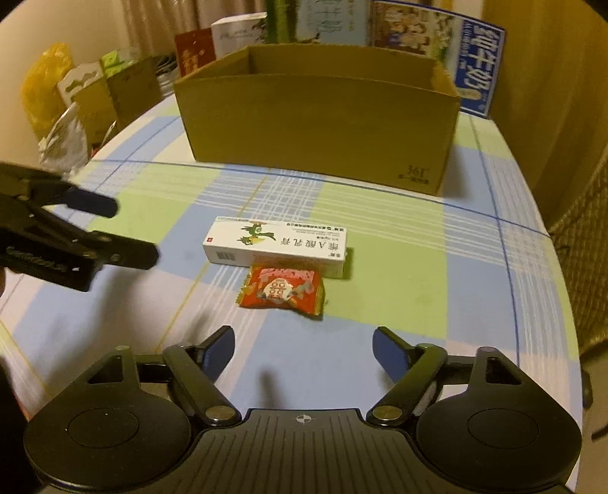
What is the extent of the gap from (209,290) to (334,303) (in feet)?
0.365

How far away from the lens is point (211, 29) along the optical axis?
0.468 metres

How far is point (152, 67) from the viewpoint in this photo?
1066mm

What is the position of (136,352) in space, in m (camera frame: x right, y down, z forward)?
(-0.144, 0.077, 0.208)

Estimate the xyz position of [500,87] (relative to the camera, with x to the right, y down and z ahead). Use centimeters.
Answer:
(48.7, -43.3, 47.5)

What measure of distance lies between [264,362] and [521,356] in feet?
0.728

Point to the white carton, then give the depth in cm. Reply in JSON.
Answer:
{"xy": [276, 249], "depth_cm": 23.9}

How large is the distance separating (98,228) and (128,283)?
13.1 cm

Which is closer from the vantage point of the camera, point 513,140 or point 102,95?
point 513,140

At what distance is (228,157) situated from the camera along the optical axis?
0.366m

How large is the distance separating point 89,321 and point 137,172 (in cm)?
26.7

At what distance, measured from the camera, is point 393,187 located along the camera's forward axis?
328 mm

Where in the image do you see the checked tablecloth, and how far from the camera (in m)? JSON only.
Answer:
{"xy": [475, 304], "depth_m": 0.225}

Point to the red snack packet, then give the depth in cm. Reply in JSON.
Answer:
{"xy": [283, 291], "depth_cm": 22.4}

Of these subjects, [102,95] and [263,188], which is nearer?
[263,188]

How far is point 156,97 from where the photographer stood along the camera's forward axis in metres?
1.182

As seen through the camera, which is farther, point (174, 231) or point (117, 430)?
point (174, 231)

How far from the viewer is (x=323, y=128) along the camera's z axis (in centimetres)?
29.0

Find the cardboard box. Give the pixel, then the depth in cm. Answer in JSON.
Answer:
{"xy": [319, 125], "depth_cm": 28.9}

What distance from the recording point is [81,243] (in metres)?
0.121

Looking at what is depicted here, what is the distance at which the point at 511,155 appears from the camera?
386 mm
